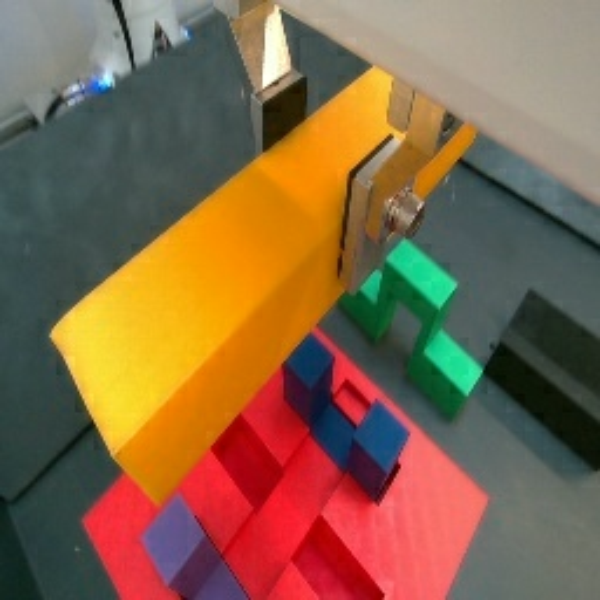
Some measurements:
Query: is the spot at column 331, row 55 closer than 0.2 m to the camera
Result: nope
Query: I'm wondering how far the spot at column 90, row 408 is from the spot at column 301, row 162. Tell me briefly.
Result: Around 0.087 m, point to point.
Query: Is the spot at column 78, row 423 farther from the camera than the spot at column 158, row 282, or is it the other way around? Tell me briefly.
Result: Probably the spot at column 78, row 423.
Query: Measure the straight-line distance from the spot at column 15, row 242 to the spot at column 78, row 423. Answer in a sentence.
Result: It comes to 0.143 m.
